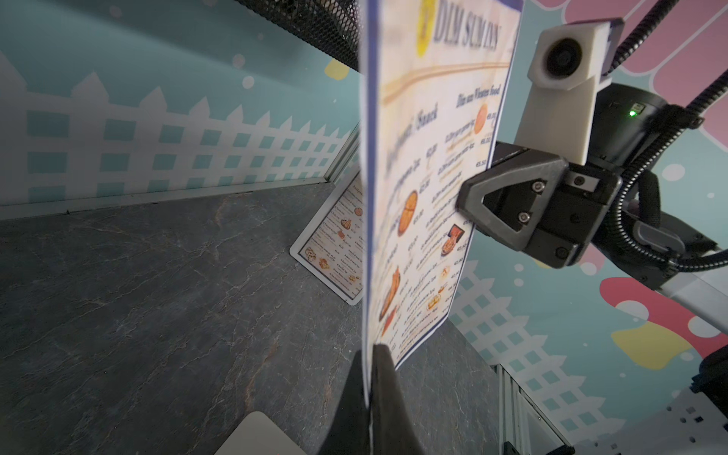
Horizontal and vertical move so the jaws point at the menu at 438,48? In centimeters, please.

Right: 2.1 cm and up: 9.7 cm

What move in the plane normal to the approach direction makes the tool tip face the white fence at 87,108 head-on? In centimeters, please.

Left: 32.0 cm and up: 6.5 cm

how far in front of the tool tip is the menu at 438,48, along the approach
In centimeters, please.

2.5 cm

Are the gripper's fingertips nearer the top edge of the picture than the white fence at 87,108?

No

